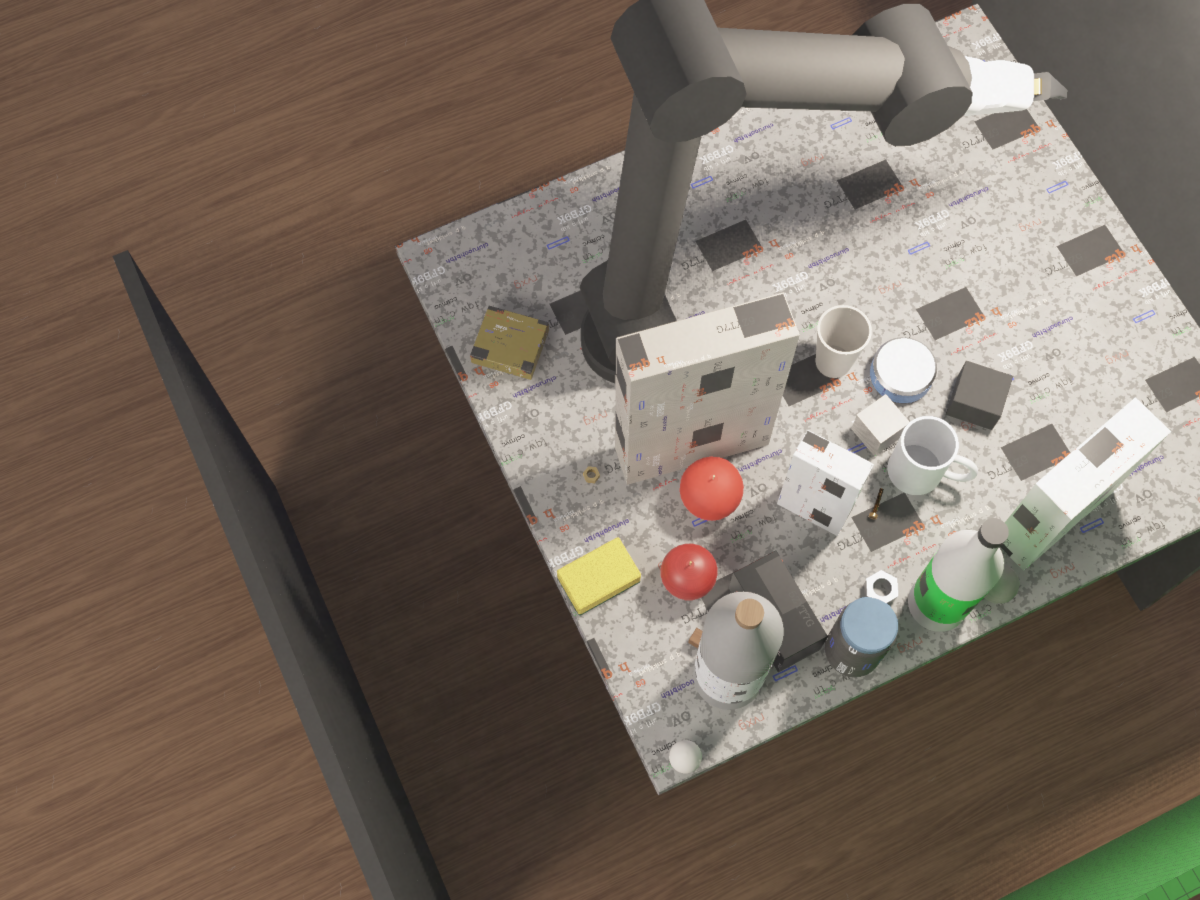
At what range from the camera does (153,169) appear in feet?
9.509

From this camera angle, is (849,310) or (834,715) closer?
(849,310)

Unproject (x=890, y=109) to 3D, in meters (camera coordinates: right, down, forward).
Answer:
(0.302, -0.353, 1.555)

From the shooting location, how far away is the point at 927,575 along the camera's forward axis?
1.796 m

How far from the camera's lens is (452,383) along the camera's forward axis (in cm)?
273.6

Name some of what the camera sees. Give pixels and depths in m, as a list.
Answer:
- bottle (958, 576): 1.714 m
- box (701, 386): 1.725 m

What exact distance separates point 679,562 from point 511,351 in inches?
14.86

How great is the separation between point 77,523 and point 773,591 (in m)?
1.391

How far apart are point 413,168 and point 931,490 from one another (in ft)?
4.475

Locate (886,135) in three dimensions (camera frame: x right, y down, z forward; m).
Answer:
(0.303, -0.332, 1.582)

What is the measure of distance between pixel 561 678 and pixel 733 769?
325 mm

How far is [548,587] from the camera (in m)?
2.598

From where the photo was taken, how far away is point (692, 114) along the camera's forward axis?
146.0 cm

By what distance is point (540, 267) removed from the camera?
82.06 inches

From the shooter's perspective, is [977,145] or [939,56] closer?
[939,56]

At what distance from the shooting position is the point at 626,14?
4.774 feet

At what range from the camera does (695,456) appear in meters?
1.945

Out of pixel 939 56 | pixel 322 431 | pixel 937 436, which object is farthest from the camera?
pixel 322 431
